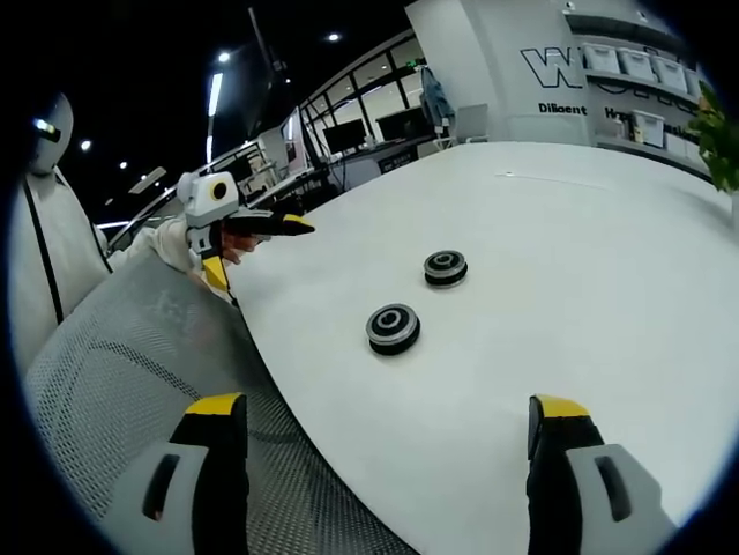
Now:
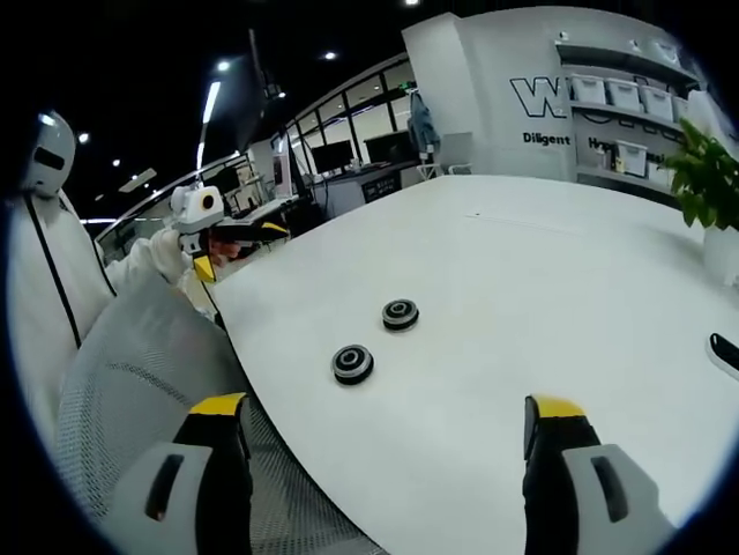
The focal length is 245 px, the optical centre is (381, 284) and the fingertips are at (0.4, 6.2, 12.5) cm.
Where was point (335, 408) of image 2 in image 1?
[369, 389]
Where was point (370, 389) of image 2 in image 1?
[413, 359]
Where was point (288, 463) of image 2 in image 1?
[309, 455]
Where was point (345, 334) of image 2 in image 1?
[380, 299]
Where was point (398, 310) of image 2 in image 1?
[444, 261]
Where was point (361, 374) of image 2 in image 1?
[404, 339]
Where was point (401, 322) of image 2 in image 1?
[447, 275]
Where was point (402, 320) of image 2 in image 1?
[448, 273]
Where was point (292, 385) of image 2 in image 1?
[316, 361]
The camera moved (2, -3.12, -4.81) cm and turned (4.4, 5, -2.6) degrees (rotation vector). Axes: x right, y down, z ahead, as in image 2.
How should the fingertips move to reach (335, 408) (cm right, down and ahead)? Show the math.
Match in image 1: (369, 389)
Lens distortion: too large to triangulate
Estimated depth ≈ 21.1 cm
Right of the camera ≈ -4.4 cm
Down from the camera ≈ 12.0 cm
From the fingertips = (right, down, depth) − fingertips = (-4.4, 12.0, 21.1) − (0.4, 6.2, 12.5) = (-4.8, 5.8, 8.6) cm
Between the fingers? no
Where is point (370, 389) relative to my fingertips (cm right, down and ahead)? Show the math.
Match in image 1: (413, 359)
Lens distortion: too large to triangulate
Estimated depth ≈ 22.4 cm
Right of the camera ≈ -1.1 cm
Down from the camera ≈ 10.3 cm
From the fingertips = (right, down, depth) − fingertips = (-1.1, 10.3, 22.4) − (0.4, 6.2, 12.5) = (-1.5, 4.1, 9.9) cm
Between the fingers? no
